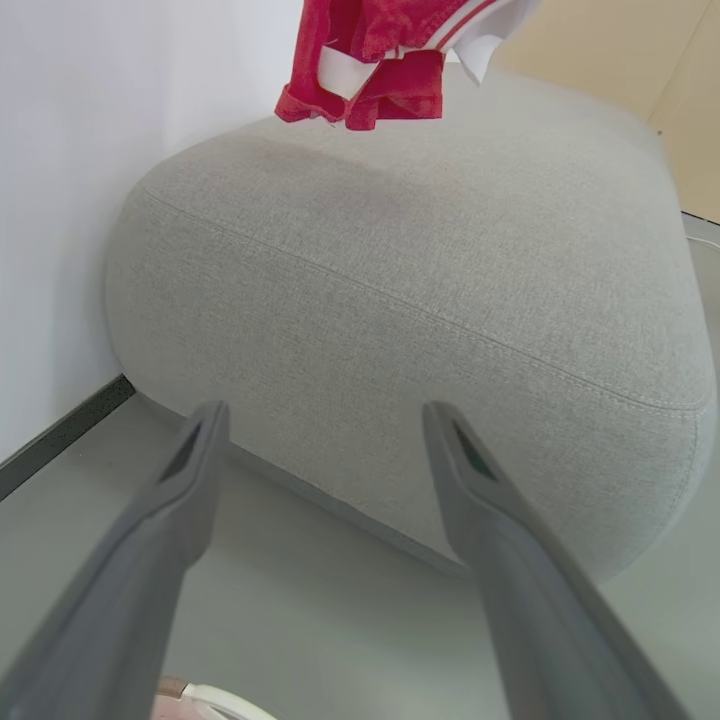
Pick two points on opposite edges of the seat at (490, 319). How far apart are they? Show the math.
Physical size ≈ 51.8 cm
Endpoints: (176, 155), (714, 436)
Size in pixels = √((714 − 176)² + (436 − 155)²) = 607 px
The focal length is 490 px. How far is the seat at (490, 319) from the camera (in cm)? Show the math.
Distance = focal length × physical size ÷ size in pixels = 490 × 51.8 ÷ 607 = 41.8 cm
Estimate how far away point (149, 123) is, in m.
0.511
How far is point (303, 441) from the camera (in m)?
0.464
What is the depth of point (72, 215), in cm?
48.0
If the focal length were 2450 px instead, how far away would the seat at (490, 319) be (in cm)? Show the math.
Distance = focal length × physical size ÷ size in pixels = 2450 × 51.8 ÷ 607 = 209.1 cm
